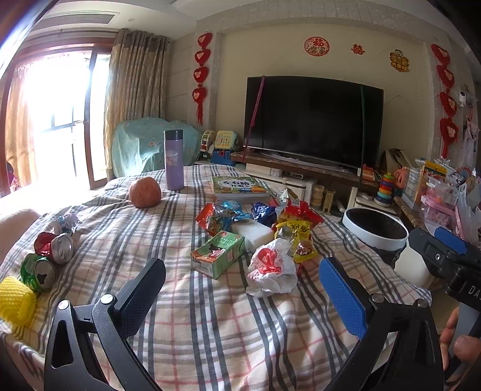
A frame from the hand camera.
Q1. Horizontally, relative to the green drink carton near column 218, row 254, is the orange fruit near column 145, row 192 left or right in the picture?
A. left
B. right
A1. A

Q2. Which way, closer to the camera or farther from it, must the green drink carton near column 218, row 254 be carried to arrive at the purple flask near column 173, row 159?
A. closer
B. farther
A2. B

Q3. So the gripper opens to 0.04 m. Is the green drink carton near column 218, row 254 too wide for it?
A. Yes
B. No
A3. A

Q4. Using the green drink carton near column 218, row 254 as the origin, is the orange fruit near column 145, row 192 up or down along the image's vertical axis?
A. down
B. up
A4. B

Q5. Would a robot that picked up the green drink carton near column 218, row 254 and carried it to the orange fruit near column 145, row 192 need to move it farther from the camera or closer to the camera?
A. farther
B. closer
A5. A

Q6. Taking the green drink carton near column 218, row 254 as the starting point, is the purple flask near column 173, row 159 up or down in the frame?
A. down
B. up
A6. B

